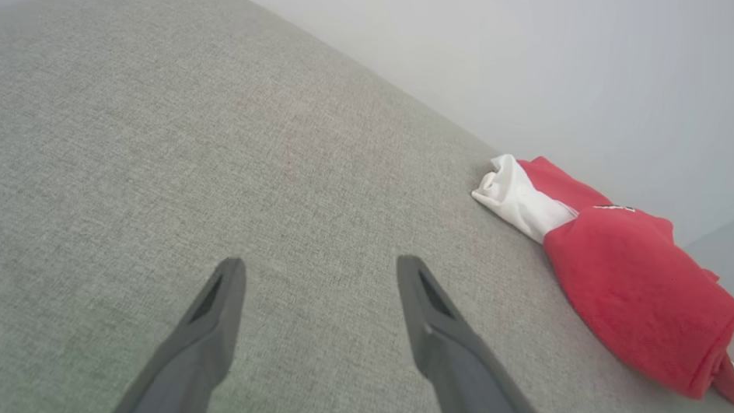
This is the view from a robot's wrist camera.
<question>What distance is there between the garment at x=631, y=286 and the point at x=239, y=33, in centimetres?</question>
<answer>35.3</answer>
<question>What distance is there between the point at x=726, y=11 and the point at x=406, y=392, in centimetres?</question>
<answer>65.3</answer>
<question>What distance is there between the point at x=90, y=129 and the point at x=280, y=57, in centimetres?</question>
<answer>17.7</answer>
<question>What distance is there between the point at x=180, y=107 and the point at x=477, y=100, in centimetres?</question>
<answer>50.1</answer>
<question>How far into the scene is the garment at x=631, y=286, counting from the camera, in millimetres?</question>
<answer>260</answer>
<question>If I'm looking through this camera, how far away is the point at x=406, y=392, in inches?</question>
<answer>6.9</answer>
